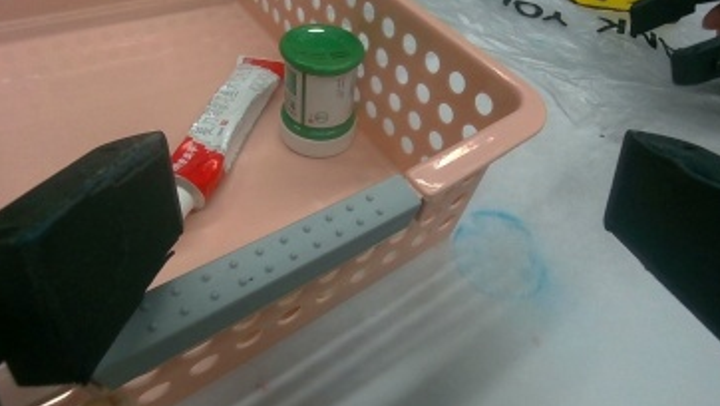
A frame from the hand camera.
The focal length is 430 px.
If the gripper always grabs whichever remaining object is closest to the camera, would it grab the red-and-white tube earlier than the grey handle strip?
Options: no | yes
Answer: no
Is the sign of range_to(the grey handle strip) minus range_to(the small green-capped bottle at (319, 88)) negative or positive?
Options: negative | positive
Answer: negative
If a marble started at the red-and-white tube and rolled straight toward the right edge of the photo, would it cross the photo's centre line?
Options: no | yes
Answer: yes
